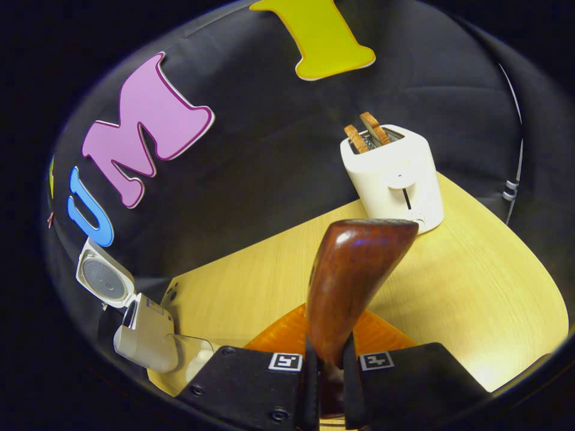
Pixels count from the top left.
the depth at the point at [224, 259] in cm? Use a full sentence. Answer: The point at [224, 259] is at a depth of 60.3 centimetres.
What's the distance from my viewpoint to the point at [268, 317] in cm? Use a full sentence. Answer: From the lens, the point at [268, 317] is about 30.9 centimetres away.
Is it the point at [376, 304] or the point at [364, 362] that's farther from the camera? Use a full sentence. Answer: From the camera's viewpoint, the farther of the point at [376, 304] and the point at [364, 362] is the point at [376, 304].
